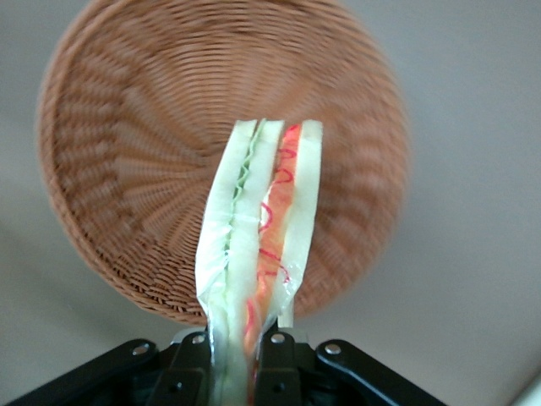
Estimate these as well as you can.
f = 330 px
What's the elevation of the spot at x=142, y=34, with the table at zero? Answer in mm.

Its height is 28 millimeters.

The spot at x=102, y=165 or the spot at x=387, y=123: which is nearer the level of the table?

The spot at x=102, y=165 is lower.

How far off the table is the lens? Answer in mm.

It's 304 millimeters up.

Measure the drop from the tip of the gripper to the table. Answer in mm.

The drop is 164 millimeters.

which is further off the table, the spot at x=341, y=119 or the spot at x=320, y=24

The spot at x=320, y=24 is higher.

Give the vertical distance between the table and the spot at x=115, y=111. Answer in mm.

Its height is 17 millimeters.

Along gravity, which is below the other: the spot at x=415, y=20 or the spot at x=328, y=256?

The spot at x=415, y=20 is lower.

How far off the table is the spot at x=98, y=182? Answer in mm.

It's 28 millimeters up.

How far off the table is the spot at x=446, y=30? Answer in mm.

Its height is 0 millimeters.

